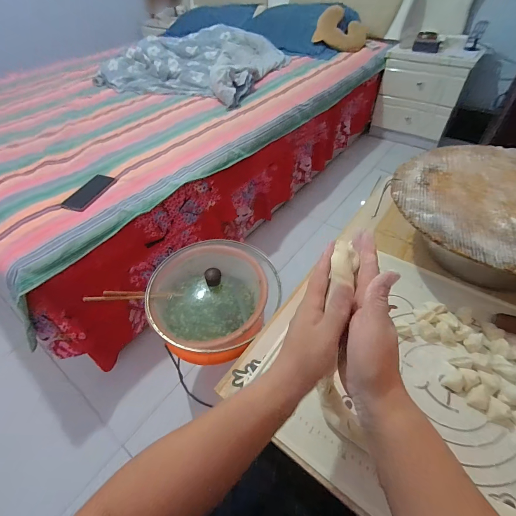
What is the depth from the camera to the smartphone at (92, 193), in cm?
85.1
